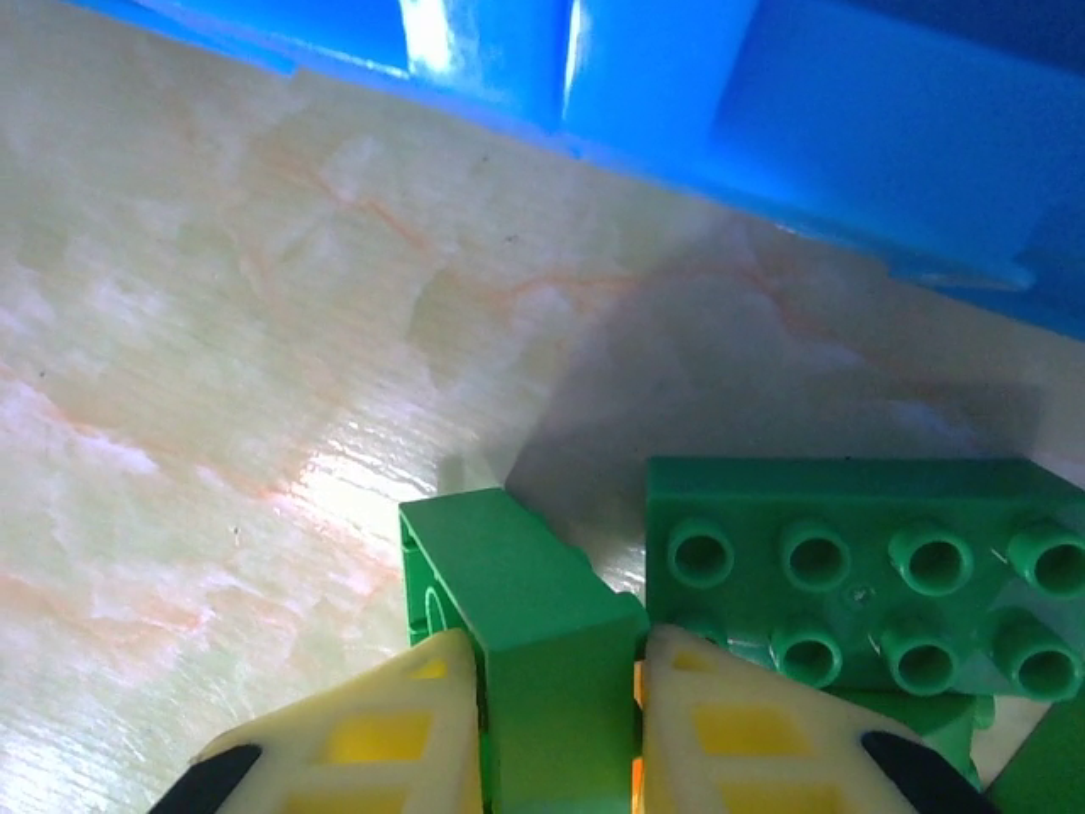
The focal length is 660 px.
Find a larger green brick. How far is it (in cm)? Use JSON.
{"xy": [921, 577], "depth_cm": 9.2}
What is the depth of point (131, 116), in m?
0.12
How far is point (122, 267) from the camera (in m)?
0.12
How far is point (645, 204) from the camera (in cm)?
10.7
